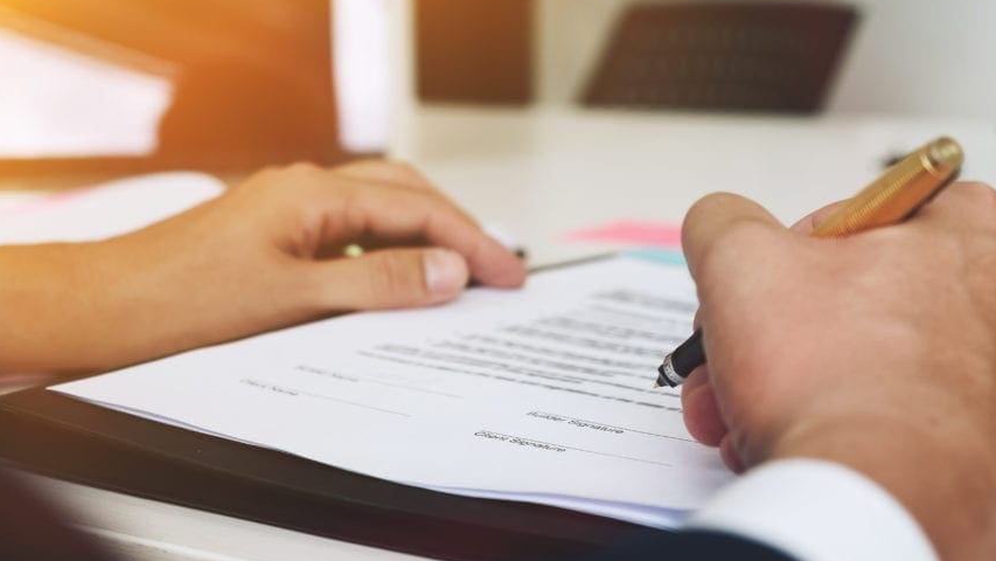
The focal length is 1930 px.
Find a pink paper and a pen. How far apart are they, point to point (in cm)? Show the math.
Pink paper: pixel (628, 234), depth ≈ 96.8 cm
Pen: pixel (854, 219), depth ≈ 58.8 cm
Offset across the image ≈ 3.1 cm
Depth offset = 96.8 - 58.8 = 38.0 cm
Total distance = sqrt(offset across the image^2 + depth offset^2) = sqrt(3.1^2 + 38.0^2) = 38.1 cm
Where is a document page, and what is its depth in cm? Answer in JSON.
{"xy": [464, 395], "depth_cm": 64.3}
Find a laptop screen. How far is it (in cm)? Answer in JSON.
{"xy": [136, 27], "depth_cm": 121.2}
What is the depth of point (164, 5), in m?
1.227
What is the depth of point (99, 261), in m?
0.772
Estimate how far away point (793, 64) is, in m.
1.549
